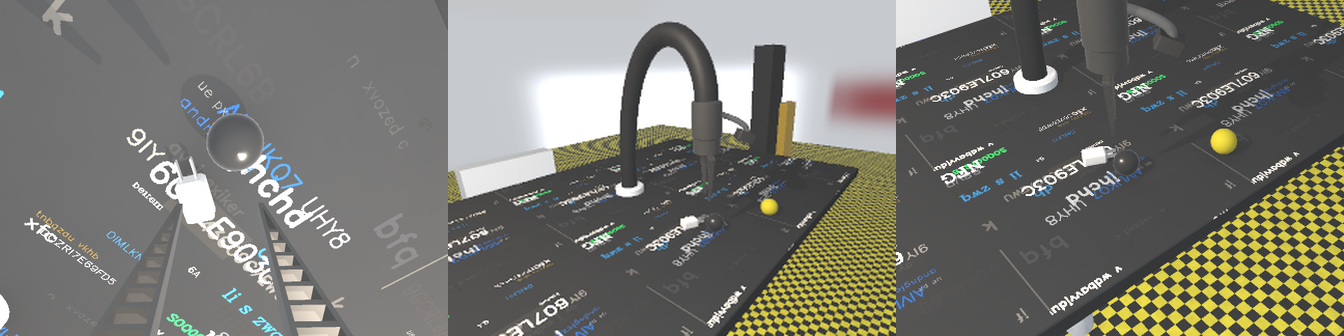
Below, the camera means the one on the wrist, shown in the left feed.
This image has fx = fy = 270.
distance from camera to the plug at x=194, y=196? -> 21.9 cm
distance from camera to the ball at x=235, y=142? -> 17.7 cm
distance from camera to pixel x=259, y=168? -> 23.0 cm
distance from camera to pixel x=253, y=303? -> 29.8 cm
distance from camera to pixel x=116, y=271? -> 27.8 cm
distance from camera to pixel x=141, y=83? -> 20.1 cm
